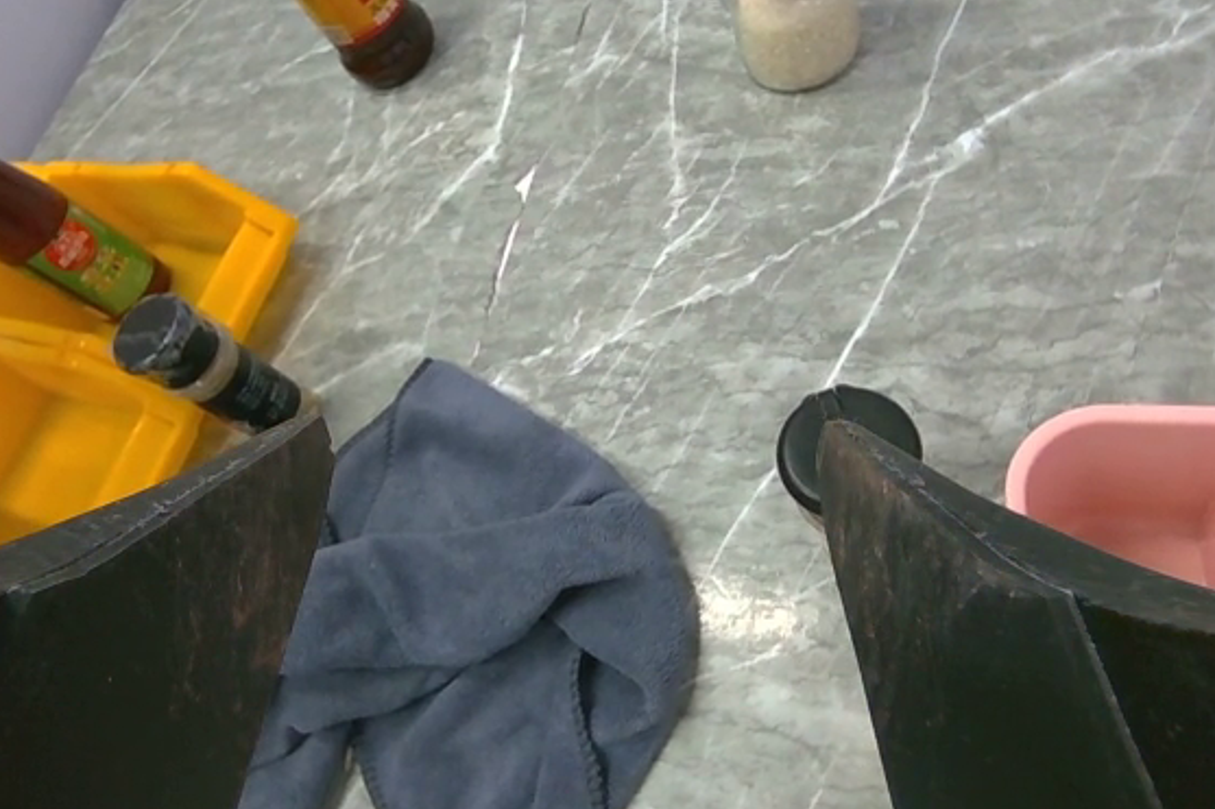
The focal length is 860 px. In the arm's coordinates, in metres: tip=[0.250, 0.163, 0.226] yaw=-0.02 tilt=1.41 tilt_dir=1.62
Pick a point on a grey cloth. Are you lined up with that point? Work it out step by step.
Grey cloth: pixel (498, 629)
Going straight down, the gripper lands at: (811, 651)
Offset right in the image: about -0.115 m
Offset up in the image: about 0.010 m
Image right, in the arm's axes = (cos(yaw), sin(yaw)) = (cos(-0.02), sin(-0.02)) = (1.000, -0.020)
Image up, in the arm's axes = (-sin(yaw), cos(yaw)) = (0.020, 1.000)
Move = offset right * image right + offset up * image up = -0.115 * (1.000, -0.020) + 0.010 * (0.020, 1.000) = (-0.115, 0.012) m
Target = tip + move = (0.250, 0.163) + (-0.115, 0.012) = (0.135, 0.175) m
Length of the move = sqrt((-0.115)^2 + 0.012^2) = 0.116 m
Lined up (within 0.02 m)? 0.116 >= 0.02, so no
